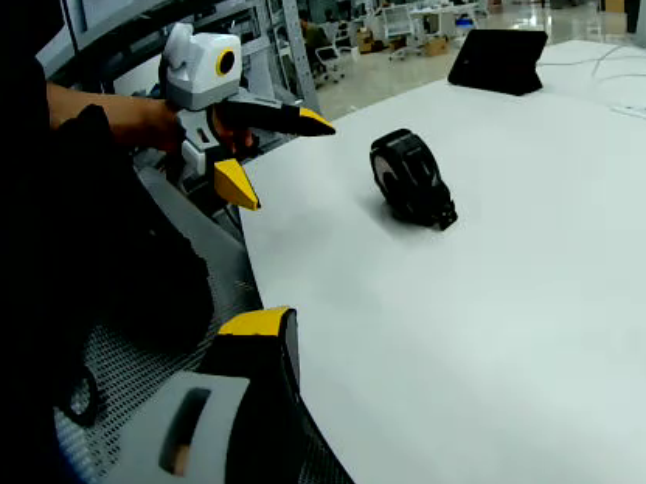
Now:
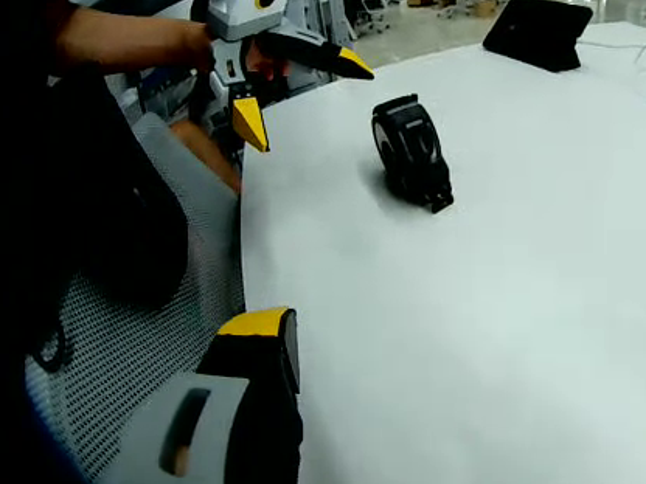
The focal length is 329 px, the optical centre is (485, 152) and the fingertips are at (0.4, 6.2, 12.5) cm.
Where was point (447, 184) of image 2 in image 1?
[450, 203]
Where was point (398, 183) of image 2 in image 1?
[403, 209]
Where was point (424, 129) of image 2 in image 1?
[424, 155]
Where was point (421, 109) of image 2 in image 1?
[417, 138]
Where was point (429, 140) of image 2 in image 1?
[430, 164]
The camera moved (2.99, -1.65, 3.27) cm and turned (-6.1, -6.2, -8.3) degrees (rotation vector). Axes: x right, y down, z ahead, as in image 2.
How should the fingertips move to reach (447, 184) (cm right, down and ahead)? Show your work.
Match in image 1: (450, 203)
Lens distortion: small
With the camera's turn undone = (450, 203) rotated by (6.1, 6.2, 8.3) degrees = (481, 165)
Shift in x = 481 - 447 = 34 px
Pixels from centre = 481 - 485 = -4 px
Depth = (focal length * move right - pixels from centre * move ahead) / shift = (329 * 2.99 - (-4) * 3.27) / 34 = (983.71 - (-13.08)) / 34 = 996.79 / 34 = 29.3 cm
Right of the camera = (x - centre x) * depth / focal length = (447 - 485) * 29.3 / 329 = -3.4 cm
Down from the camera = (y - centre y) * depth / focal length = (184 - 152) * 29.3 / 329 = 2.8 cm
From the fingertips = (right, down, depth) - fingertips = (-3.4, 2.8, 29.3) - (0.4, 6.2, 12.5) = (-3.8, -3.4, 16.8) cm
If I closed now, would that point be between the fingertips? no
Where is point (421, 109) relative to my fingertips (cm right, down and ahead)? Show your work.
Match in image 1: (417, 138)
Lens distortion: small
With the camera's turn undone = (417, 138) rotated by (6.1, 6.2, 8.3) degrees = (458, 96)
Shift in x = 458 - 421 = 37 px
Pixels from centre = 458 - 485 = -27 px
Depth = (focal length * move right - pixels from centre * move ahead) / shift = (329 * 2.99 - (-27) * 3.27) / 37 = (983.71 - (-88.29)) / 37 = 1072 / 37 = 29.0 cm
Right of the camera = (x - centre x) * depth / focal length = (421 - 485) * 29.0 / 329 = -5.6 cm
Down from the camera = (y - centre y) * depth / focal length = (109 - 152) * 29.0 / 329 = -3.8 cm
From the fingertips = (right, down, depth) - fingertips = (-5.6, -3.8, 29.0) - (0.4, 6.2, 12.5) = (-6.0, -10.0, 16.5) cm
If I closed now, would that point be between the fingertips? no
